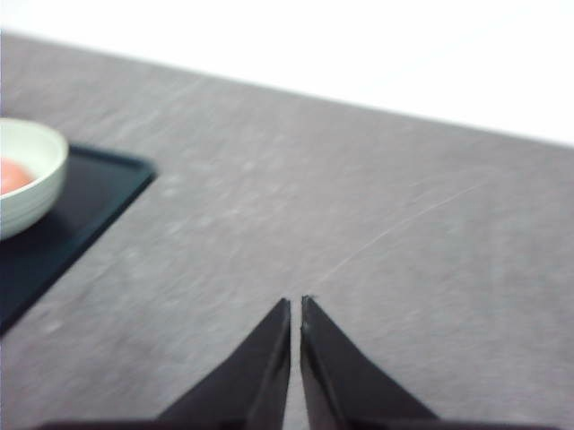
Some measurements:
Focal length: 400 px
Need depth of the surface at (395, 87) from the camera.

66.5cm

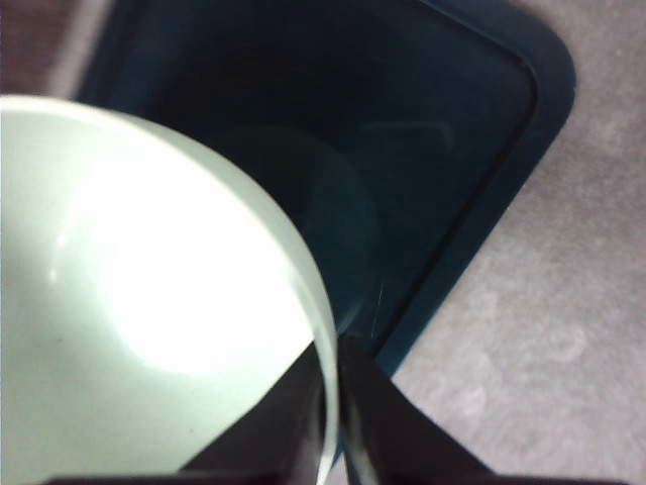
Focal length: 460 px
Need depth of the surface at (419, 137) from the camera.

16.0cm

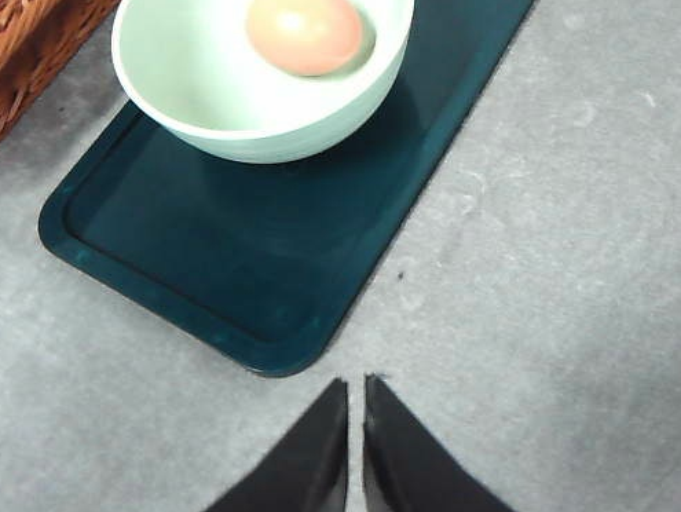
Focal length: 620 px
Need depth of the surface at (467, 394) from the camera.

25.2cm

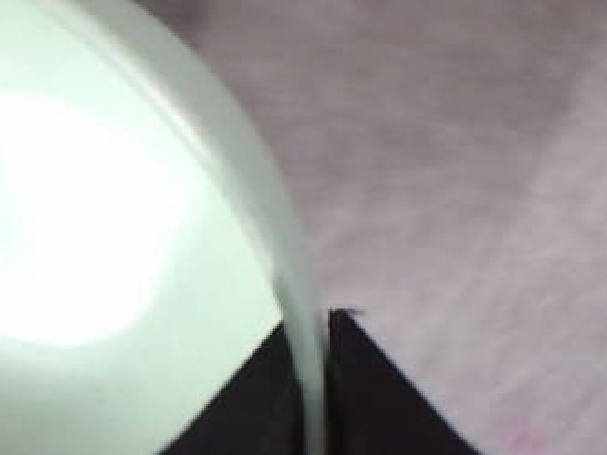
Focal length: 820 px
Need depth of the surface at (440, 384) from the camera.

22.2cm

